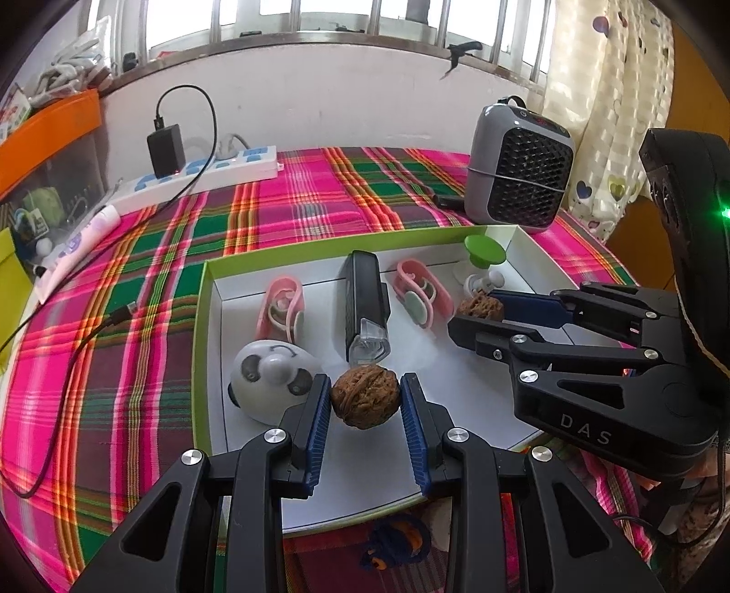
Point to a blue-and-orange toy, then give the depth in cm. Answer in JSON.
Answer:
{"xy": [397, 543], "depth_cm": 8.0}

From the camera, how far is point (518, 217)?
24.0 centimetres

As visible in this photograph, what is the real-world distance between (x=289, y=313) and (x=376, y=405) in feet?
0.229

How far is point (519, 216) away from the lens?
240mm

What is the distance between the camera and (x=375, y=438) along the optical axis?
0.124 m

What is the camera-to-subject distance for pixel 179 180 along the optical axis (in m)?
0.263

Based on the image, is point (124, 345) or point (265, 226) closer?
point (124, 345)

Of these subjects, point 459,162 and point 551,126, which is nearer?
point 551,126

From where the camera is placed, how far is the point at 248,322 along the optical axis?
16.1 cm

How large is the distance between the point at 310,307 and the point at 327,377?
6.6cm

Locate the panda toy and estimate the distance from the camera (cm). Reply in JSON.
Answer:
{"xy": [268, 382], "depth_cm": 11.7}

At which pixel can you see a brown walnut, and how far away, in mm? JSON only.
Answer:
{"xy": [365, 393], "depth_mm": 109}

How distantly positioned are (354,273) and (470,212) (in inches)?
6.58

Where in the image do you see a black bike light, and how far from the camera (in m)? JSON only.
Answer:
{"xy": [365, 306], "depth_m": 0.143}

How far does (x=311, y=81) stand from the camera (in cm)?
35.7

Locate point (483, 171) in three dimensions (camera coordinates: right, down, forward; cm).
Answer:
(10.8, -12.6, 21.8)

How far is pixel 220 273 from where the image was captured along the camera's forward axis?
0.154m

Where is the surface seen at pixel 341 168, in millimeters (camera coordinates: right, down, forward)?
(-32, -190, 342)

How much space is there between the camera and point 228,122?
365 mm

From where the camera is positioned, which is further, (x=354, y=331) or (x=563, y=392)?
(x=354, y=331)

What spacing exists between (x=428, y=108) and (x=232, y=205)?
431mm
